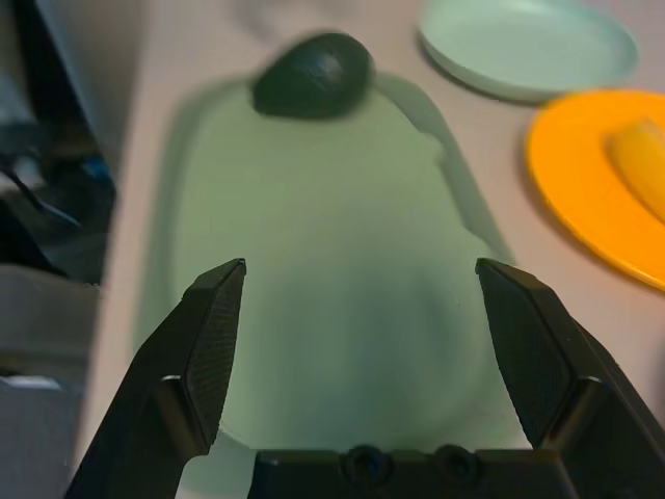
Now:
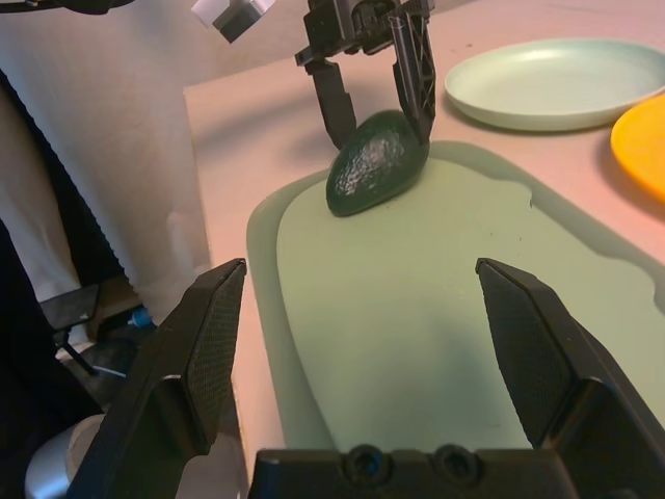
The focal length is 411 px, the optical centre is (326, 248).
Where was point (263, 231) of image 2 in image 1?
[185, 122]
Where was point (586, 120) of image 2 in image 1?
[528, 97]
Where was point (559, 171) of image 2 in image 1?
[478, 141]
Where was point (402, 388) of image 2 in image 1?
[245, 298]
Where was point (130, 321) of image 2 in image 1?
[86, 169]
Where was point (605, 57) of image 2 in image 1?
[588, 32]
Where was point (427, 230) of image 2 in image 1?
[332, 165]
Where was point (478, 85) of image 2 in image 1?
[457, 25]
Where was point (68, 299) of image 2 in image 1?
[20, 131]
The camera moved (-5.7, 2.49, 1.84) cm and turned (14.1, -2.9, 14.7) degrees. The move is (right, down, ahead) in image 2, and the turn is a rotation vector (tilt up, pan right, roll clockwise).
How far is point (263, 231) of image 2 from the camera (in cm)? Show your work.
In image 1: (185, 122)
Lens distortion: small
With the camera's turn undone = (185, 122) rotated by (-14.1, 2.9, -14.7) degrees = (199, 262)
Disparity in x = 199 - 263 = -64 px
Pixels from centre = 199 - 326 = -127 px
Depth = (focal length * move right - pixels from centre * move ahead) / disparity = (411 * (-5.7) - (-127) * 1.84) / (-64) = (-2342.7 - (-233.68)) / (-64) = -2109.02 / (-64) = 33.0 cm
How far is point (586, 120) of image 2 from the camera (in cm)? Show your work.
In image 1: (528, 97)
Lens distortion: small
With the camera's turn undone = (528, 97) rotated by (-14.1, 2.9, -14.7) degrees = (508, 156)
Disparity in x = 508 - 586 = -78 px
Pixels from centre = 508 - 326 = 182 px
Depth = (focal length * move right - pixels from centre * move ahead) / disparity = (411 * (-5.7) - 182 * 1.84) / (-78) = (-2342.7 - 334.88) / (-78) = -2677.58 / (-78) = 34.3 cm
